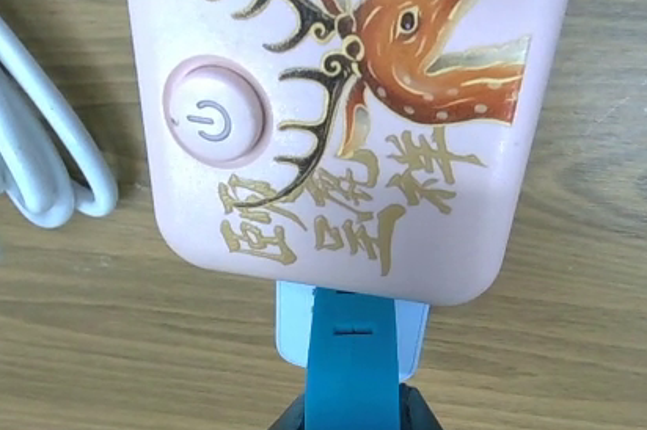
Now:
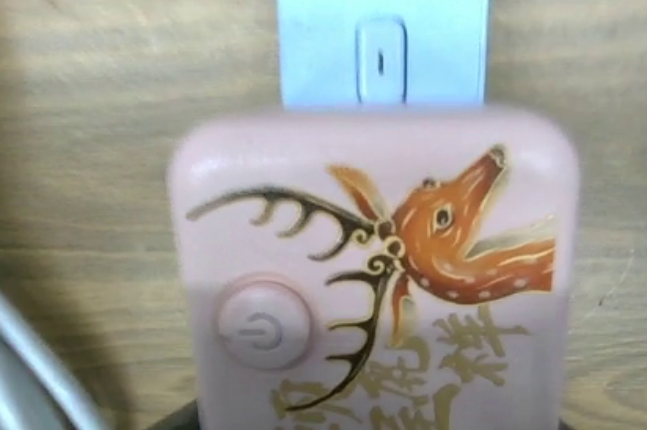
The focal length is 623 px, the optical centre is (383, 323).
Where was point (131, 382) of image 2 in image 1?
[134, 126]
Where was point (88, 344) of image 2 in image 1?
[88, 78]
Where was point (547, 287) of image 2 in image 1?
moved
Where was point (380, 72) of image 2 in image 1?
out of view
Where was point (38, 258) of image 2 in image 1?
out of view
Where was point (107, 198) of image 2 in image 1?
out of view
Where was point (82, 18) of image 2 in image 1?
out of view
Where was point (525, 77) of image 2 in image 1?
out of view
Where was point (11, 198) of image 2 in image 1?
out of view
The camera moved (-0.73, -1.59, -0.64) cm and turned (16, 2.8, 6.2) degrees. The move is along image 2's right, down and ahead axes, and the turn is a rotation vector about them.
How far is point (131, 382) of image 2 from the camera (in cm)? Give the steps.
In image 1: (134, 126)
Lens distortion: small
With the camera's turn undone = (134, 126) rotated by (-16, -2.8, -6.2) degrees = (99, 332)
Disparity in y = 332 − 382 = -50 px
Pixels from centre = 332 − 323 = 9 px
Depth = (focal length × move down − pixels from centre × move ahead) ÷ disparity = (623 × (-1.59) − 9 × (-0.64)) ÷ (-50) = (-990.57 − (-5.76)) ÷ (-50) = -984.81 ÷ (-50) = 19.7 cm
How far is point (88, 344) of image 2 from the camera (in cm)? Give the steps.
In image 1: (88, 78)
Lens distortion: small
With the camera's turn undone = (88, 78) rotated by (-16, -2.8, -6.2) degrees = (54, 292)
Disparity in y = 292 − 344 = -52 px
Pixels from centre = 292 − 323 = -31 px
Depth = (focal length × move down − pixels from centre × move ahead) ÷ disparity = (623 × (-1.59) − (-31) × (-0.64)) ÷ (-52) = (-990.57 − 19.84) ÷ (-52) = -1010.41 ÷ (-52) = 19.4 cm
